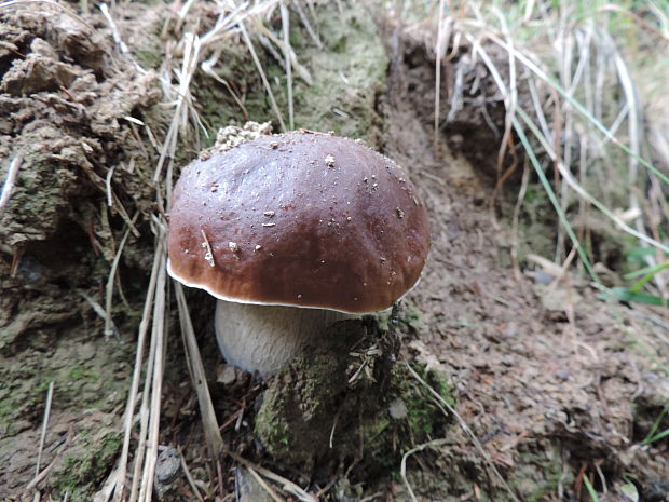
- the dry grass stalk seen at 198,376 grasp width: 0.6 centimetres
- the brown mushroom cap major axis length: 8.7 centimetres
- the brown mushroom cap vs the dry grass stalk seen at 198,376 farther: the dry grass stalk
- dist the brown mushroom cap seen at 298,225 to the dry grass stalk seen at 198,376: 8.3 centimetres
